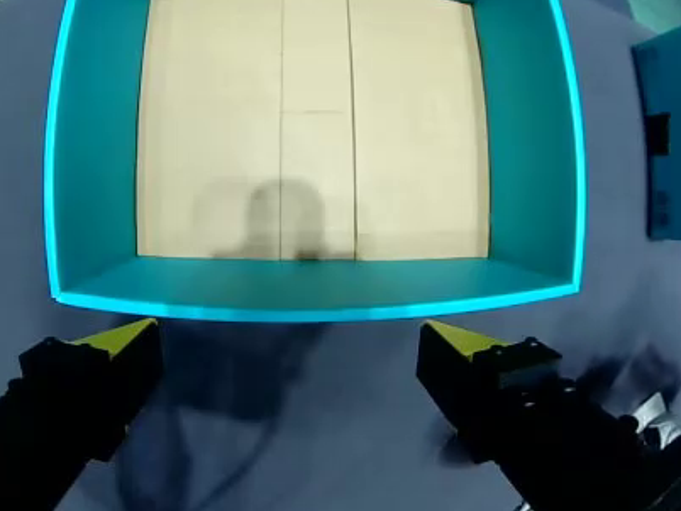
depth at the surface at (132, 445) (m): 0.36
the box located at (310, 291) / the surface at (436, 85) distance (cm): 24
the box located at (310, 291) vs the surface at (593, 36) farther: surface at (593, 36)
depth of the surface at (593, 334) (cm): 41
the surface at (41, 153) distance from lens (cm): 28
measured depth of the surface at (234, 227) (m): 0.32
